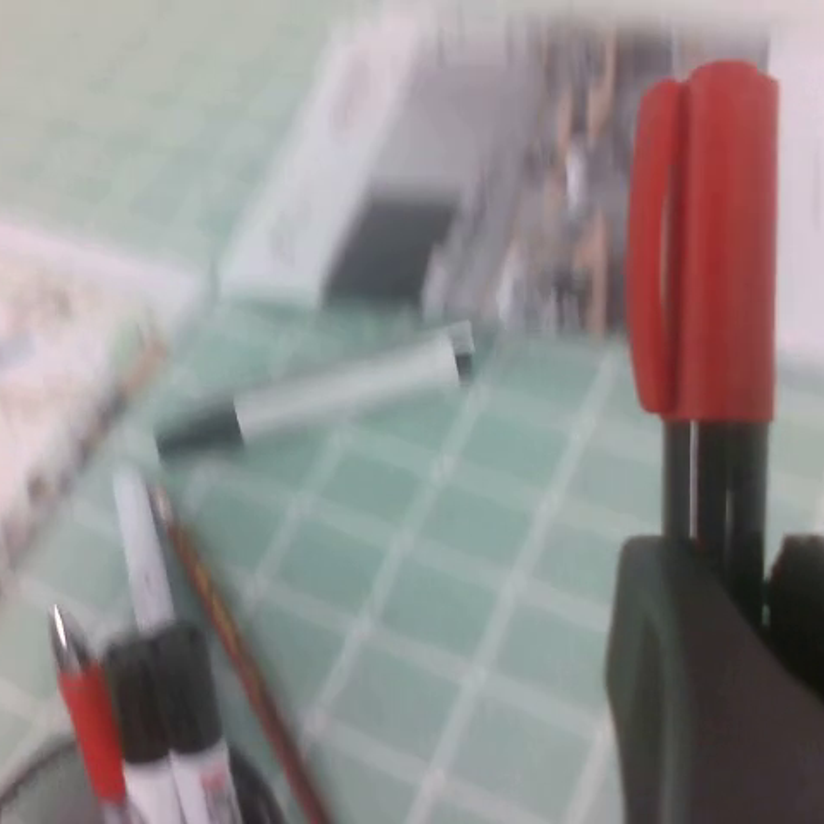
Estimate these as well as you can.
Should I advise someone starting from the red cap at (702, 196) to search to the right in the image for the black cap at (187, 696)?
No
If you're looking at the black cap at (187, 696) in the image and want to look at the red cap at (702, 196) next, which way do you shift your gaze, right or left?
Right
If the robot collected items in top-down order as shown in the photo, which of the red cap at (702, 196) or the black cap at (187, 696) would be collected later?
The black cap
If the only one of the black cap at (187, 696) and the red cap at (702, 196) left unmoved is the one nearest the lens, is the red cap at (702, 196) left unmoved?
Yes
